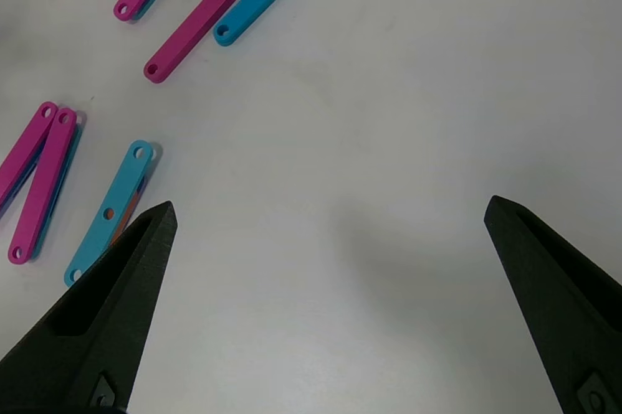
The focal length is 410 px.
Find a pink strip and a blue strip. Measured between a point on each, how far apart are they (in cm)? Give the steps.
Pink strip: at (18, 159), depth ≈ 32.7 cm
Blue strip: at (129, 178), depth ≈ 29.6 cm
Gap in the image plane ≈ 10.6 cm
Depth gap = 32.7 − 29.6 = 3.1 cm
Straight-line distance = √(gap in the image plane² + depth gap²) = √(10.6² + 3.1²) = 11.0 cm
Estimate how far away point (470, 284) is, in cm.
23.4
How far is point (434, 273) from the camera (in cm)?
24.0
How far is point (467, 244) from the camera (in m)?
0.239
